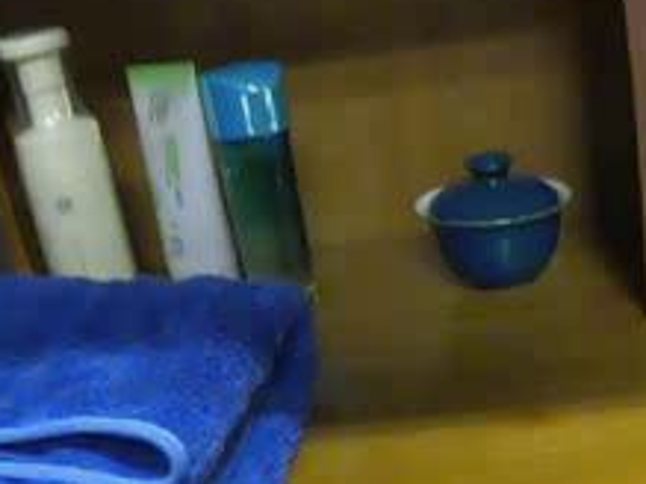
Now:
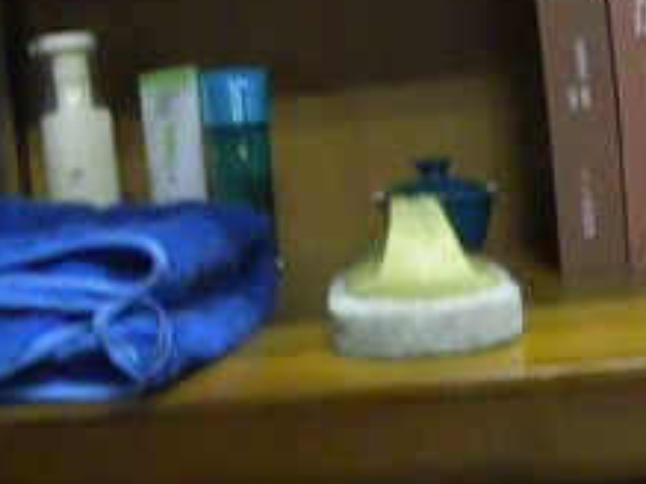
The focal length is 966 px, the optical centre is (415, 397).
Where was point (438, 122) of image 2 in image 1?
[490, 88]
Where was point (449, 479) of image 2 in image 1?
out of view
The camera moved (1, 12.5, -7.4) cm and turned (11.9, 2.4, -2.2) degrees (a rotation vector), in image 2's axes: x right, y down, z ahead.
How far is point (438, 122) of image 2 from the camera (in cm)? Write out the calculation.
In image 1: (490, 88)
Lens distortion: too large to triangulate
Depth by eye: about 62.2 cm
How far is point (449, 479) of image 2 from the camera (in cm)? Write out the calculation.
In image 1: out of view, so can't triangulate
Depth by eye: about 47.5 cm
